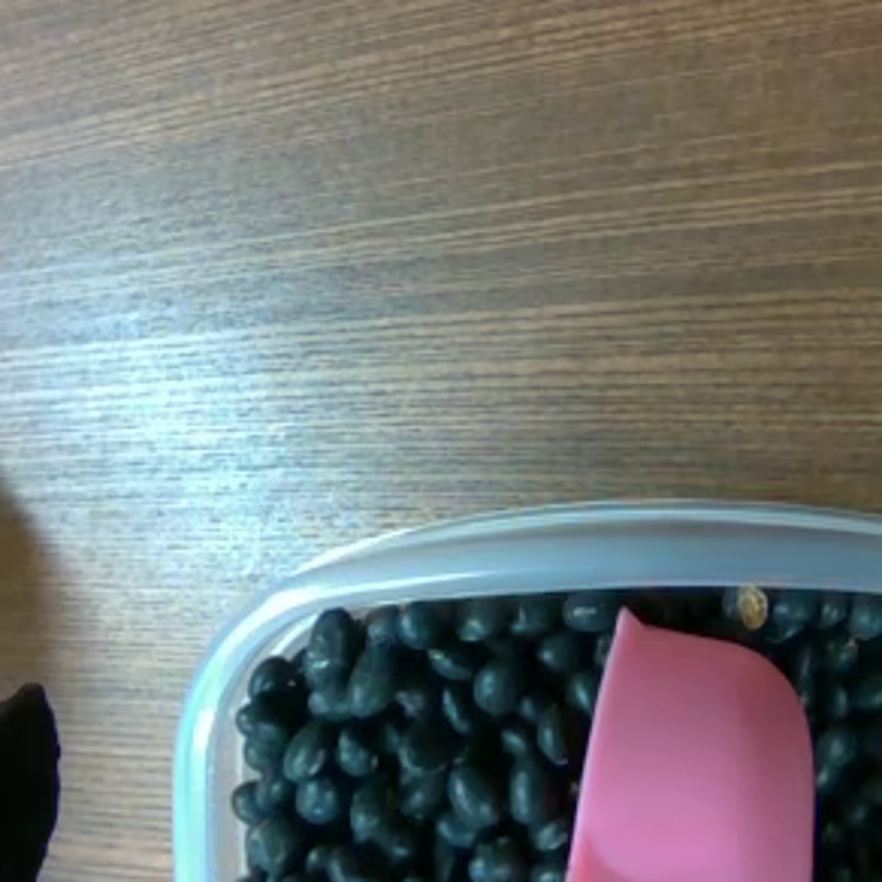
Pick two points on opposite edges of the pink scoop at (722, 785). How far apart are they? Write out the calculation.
Physical size ≈ 3.6 cm
Edges: (585, 774), (814, 793)
Size in the image = sqrt((814 - 585)^2 + (793 - 774)^2) = 230 px
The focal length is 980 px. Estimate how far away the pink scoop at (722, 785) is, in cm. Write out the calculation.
Distance from the camera = focal length * physical size / size in the image = 980 * 3.6 / 230 = 15.3 cm
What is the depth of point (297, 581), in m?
0.170
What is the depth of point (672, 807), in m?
0.142
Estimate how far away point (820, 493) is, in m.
0.215
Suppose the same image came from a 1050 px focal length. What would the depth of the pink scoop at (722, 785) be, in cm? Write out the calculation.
Distance from the camera = focal length * physical size / size in the image = 1050 * 3.6 / 230 = 16.4 cm
